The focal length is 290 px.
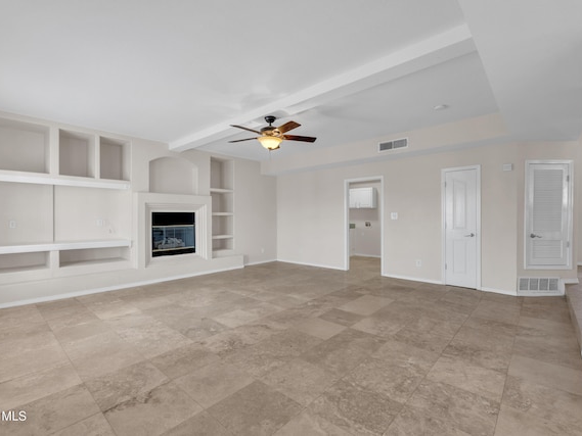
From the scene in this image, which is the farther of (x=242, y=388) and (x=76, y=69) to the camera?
(x=76, y=69)

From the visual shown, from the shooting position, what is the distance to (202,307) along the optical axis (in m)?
4.15

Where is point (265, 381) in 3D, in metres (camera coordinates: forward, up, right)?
(2.30, -1.31, -0.21)

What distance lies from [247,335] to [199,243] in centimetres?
392

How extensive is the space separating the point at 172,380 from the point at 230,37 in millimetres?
2960

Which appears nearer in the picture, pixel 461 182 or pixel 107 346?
pixel 107 346

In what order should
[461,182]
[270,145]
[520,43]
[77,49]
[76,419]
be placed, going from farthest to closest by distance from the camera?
[461,182] → [270,145] → [77,49] → [520,43] → [76,419]

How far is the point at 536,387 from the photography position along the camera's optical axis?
2.28 metres

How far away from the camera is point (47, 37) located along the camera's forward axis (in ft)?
8.17

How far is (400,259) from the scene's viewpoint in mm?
6099

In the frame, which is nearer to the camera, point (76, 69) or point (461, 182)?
point (76, 69)

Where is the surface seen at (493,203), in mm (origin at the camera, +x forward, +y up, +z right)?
(5002, 242, 3432)

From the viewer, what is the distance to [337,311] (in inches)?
157

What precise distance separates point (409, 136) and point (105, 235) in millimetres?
6106

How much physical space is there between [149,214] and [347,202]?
4.45m

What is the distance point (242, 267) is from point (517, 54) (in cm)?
638

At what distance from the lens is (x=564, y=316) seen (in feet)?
12.7

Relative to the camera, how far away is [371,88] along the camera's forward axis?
355cm

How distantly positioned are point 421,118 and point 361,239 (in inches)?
225

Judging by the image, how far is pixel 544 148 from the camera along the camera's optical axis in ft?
15.8

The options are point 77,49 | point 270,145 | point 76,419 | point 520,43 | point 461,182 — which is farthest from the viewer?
point 461,182

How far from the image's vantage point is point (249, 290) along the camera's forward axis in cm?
511

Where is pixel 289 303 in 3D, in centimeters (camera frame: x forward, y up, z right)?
(434, -130, -2)
